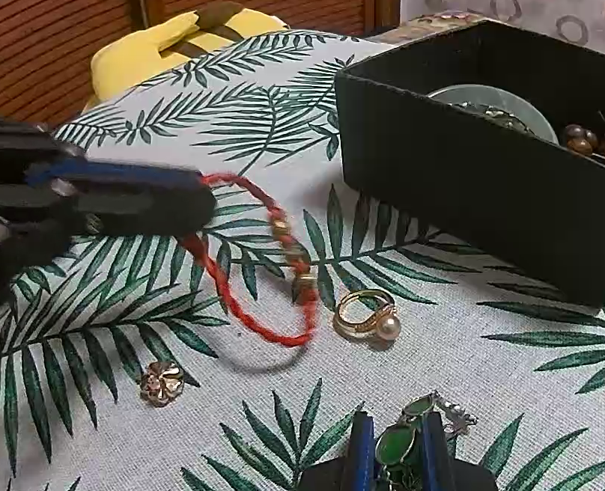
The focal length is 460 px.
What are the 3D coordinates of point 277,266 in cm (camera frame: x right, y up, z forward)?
(-1.0, -0.8, 18.1)

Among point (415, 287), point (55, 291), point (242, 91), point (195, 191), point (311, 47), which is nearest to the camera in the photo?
point (195, 191)

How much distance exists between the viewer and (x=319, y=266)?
17.8 centimetres

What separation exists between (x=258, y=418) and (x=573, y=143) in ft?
0.601

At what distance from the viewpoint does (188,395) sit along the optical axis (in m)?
0.143

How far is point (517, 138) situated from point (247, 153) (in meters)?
0.156

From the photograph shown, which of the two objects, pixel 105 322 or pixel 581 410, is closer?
pixel 581 410

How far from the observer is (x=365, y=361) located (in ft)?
0.467

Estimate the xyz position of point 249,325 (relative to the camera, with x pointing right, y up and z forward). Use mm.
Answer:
(-19, -27, 157)

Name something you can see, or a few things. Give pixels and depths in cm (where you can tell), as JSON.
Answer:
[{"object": "red bracelet", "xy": [256, 320]}, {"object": "pearl", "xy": [367, 318], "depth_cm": 15.5}, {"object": "small gold flower charm", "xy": [162, 382], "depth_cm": 14.4}, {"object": "black box", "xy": [495, 185], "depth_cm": 14.8}]

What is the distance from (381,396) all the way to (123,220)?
91 millimetres

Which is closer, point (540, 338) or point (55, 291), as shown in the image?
point (540, 338)

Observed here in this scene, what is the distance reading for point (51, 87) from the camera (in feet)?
2.522

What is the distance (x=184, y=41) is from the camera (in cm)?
67.3

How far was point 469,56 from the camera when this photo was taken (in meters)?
0.235

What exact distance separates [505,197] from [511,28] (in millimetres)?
139

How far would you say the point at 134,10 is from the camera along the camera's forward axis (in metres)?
0.816

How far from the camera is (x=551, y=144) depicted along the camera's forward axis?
0.123 m
